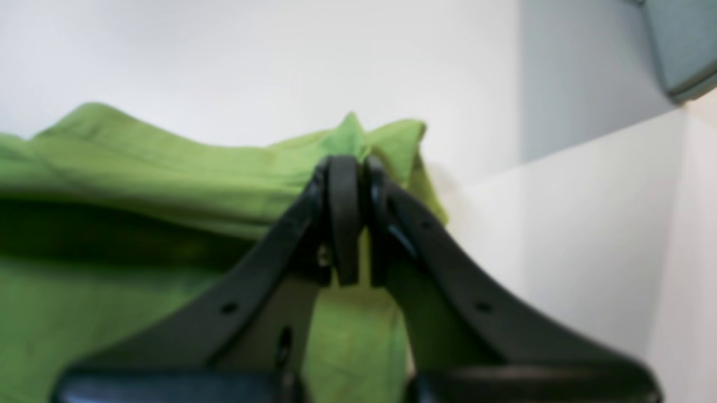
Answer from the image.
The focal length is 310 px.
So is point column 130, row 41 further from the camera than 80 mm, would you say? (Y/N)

Y.

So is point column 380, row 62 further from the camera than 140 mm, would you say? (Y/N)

Y.

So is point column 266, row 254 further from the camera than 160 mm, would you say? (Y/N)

N.

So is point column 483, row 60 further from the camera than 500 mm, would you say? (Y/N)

N.

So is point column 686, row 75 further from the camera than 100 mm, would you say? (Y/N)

Y.

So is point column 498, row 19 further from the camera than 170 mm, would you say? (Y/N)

Y.

